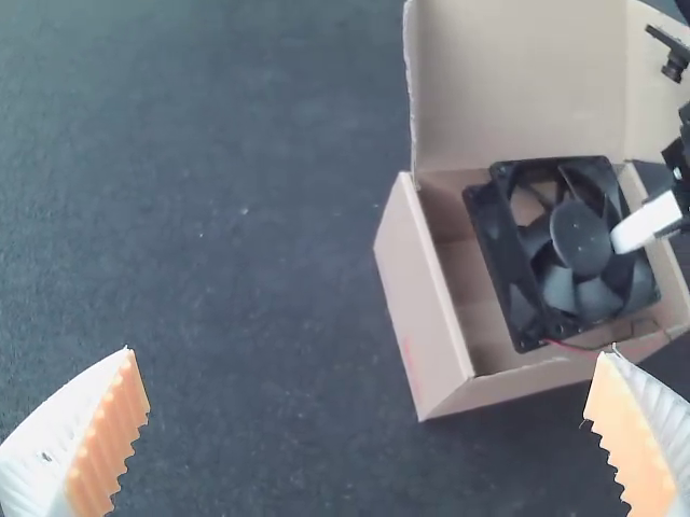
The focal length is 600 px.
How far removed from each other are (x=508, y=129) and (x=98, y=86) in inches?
13.39

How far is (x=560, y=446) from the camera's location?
37.0 centimetres

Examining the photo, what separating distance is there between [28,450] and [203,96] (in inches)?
16.16

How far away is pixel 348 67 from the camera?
0.496 meters

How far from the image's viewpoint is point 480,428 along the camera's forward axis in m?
0.367

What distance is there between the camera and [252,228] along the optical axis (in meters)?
0.403

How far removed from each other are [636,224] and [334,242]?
20.4 centimetres

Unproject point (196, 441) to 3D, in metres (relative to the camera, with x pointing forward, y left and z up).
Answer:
(0.329, 0.105, -0.103)

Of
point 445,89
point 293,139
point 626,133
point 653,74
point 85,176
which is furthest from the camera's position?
point 293,139

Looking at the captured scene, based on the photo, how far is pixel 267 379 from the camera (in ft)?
1.168

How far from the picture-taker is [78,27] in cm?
47.1

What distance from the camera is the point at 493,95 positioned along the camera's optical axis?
32.6 centimetres

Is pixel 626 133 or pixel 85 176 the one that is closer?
pixel 626 133

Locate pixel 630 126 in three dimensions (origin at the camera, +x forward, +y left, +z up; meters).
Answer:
(0.366, -0.179, 0.099)

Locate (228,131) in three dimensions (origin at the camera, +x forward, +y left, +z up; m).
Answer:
(0.439, 0.111, 0.106)

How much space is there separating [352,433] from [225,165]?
0.213 metres

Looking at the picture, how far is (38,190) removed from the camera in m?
0.383

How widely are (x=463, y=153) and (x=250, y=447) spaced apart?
0.213 meters

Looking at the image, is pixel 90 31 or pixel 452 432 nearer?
pixel 452 432

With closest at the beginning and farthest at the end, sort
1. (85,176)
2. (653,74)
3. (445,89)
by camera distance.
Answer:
(445,89) → (653,74) → (85,176)

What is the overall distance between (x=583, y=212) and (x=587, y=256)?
0.027m

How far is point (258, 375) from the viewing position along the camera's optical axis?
1.169ft
